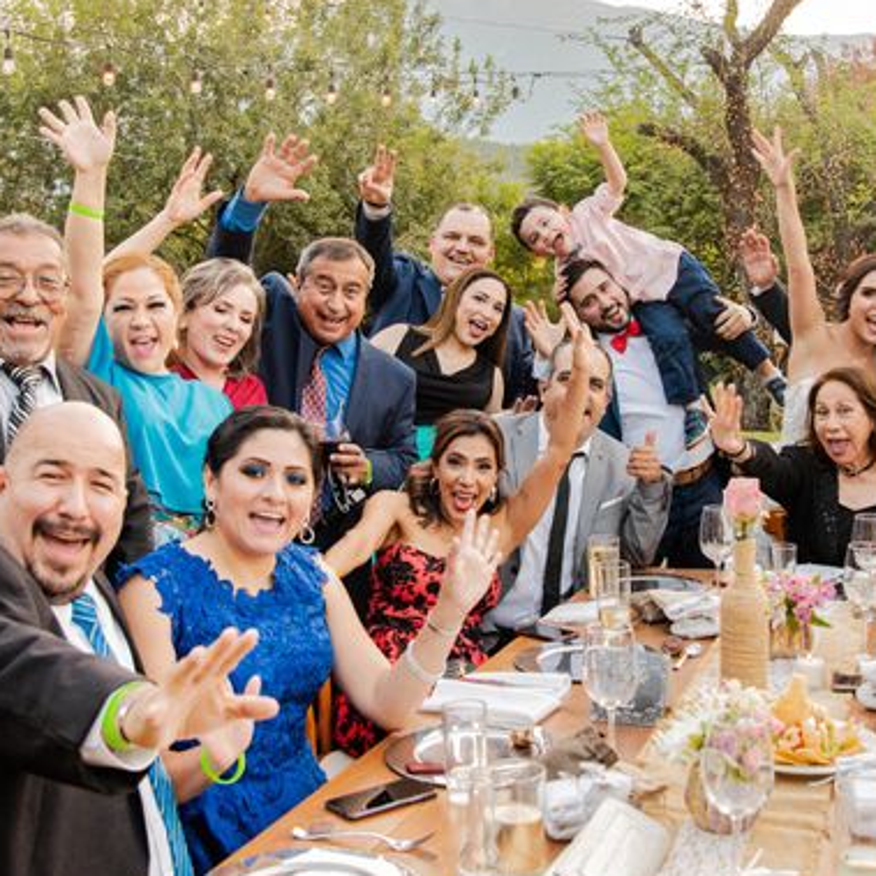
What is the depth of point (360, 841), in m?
1.902
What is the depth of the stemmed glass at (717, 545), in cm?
312.5
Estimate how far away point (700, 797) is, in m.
1.896
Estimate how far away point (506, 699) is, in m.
2.598
